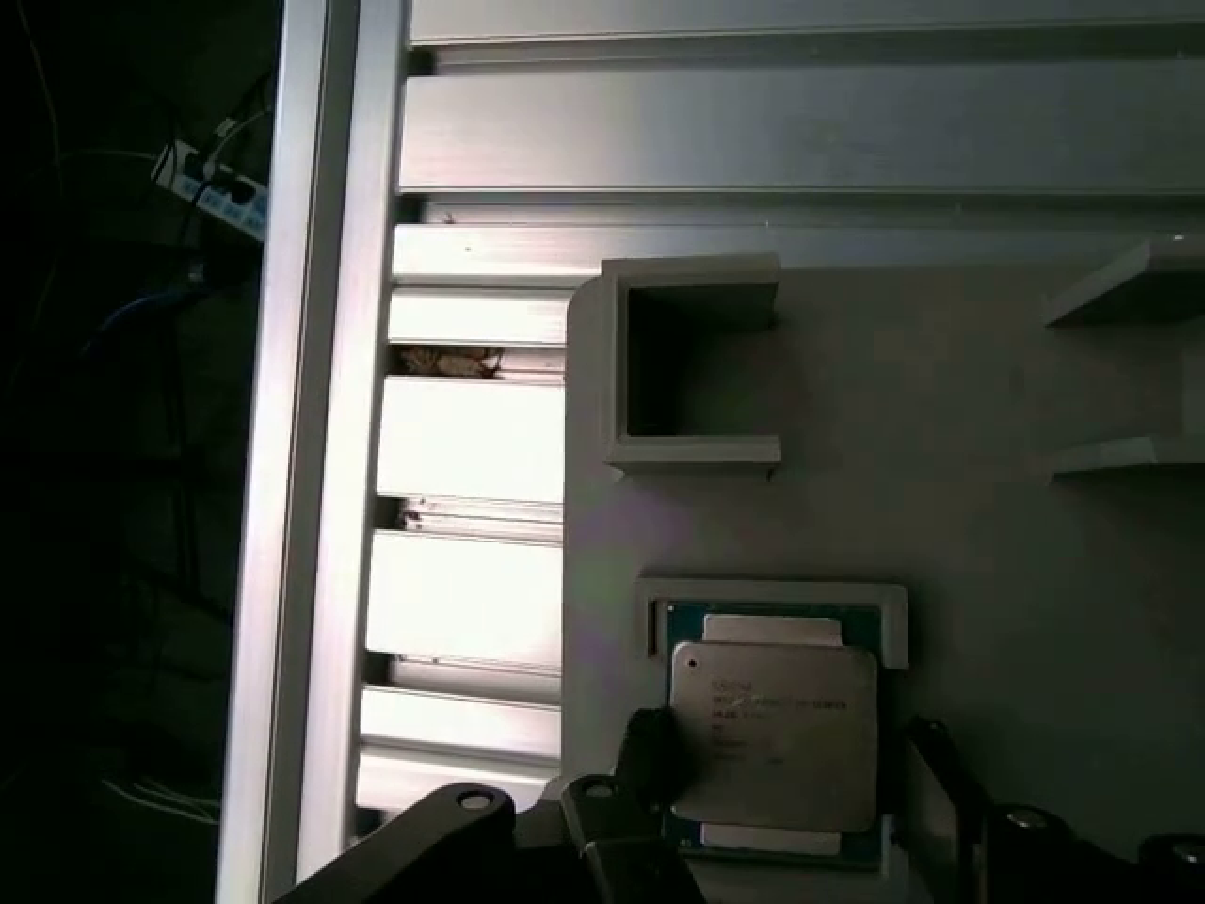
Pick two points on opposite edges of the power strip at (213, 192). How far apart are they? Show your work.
Real size: about 7.1 cm
Endpoints: (203, 211), (227, 169)
Apparent size = sqrt((227 - 203)^2 + (211 - 169)^2) = 48 px
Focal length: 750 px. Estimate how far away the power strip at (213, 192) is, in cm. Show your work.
Depth = focal length * real size / apparent size = 750 * 7.1 / 48 = 110.9 cm
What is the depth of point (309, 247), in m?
0.194
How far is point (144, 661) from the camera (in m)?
1.078
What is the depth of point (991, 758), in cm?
15.5
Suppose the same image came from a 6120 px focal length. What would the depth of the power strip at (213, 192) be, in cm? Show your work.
Depth = focal length * real size / apparent size = 6120 * 7.1 / 48 = 905.2 cm
